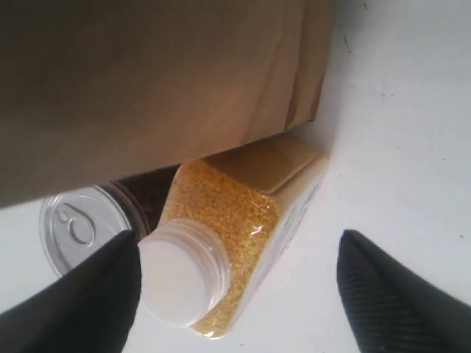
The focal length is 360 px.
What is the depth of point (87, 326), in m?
0.082
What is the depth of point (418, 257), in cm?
25.2
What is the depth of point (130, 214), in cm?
20.3
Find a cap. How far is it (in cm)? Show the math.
Position in the image: (176, 276)
Edges: (183, 219), (187, 327)
Apparent span = √((187 - 183)² + (327 - 219)²) = 108 px
Physical span ≈ 4.2 cm
Depth = focal length · physical span / apparent span = 360 · 4.2 / 108 = 14.0 cm
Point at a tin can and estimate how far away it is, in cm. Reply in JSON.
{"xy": [77, 223], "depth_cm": 21.9}
